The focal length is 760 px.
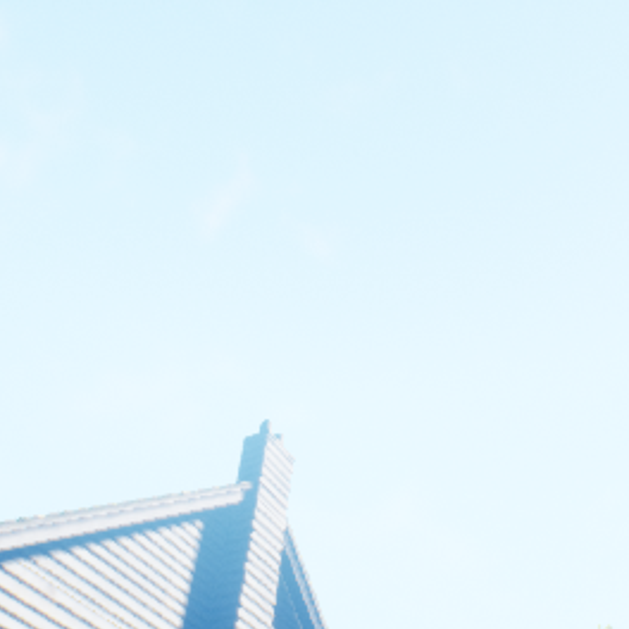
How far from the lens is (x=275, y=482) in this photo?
49.0 ft

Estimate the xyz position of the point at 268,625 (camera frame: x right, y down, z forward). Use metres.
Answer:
(-0.86, 5.78, 12.92)

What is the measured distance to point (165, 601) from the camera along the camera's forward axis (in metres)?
11.8

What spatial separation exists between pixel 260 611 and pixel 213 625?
931 mm

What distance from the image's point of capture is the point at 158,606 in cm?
1157

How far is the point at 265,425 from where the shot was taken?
15.9 metres

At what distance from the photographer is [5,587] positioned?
30.5ft

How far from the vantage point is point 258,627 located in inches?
498

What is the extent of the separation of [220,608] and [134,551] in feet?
6.89

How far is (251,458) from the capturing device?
49.5 feet

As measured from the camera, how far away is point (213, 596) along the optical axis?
505 inches

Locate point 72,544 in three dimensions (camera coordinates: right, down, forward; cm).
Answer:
(-355, 352, 1054)

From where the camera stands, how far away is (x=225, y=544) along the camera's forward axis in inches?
539

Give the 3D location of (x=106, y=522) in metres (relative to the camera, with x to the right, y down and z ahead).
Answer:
(-3.10, 3.25, 10.73)
